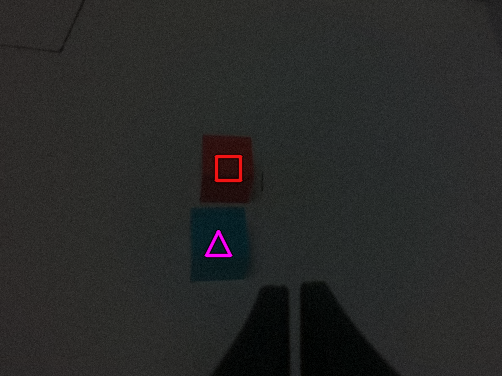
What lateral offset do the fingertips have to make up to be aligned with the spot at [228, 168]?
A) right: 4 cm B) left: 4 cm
B)
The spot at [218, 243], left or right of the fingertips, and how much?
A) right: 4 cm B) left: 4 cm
B)
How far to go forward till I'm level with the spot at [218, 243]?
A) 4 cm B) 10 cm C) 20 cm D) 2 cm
C)
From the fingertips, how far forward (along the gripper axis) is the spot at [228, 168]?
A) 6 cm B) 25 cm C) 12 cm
B)
